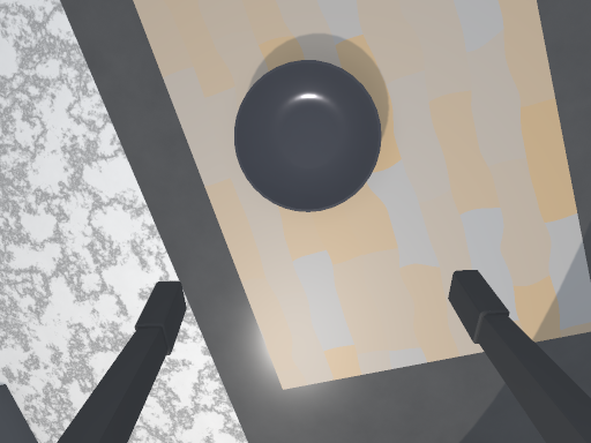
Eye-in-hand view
The camera is separated from point (55,180) by 1.20 m.
Of the bowl near (307,135) and point (101,129), the more remote from the camera is point (101,129).
Of point (412,239) and point (44,247), the one with the larger depth is point (44,247).
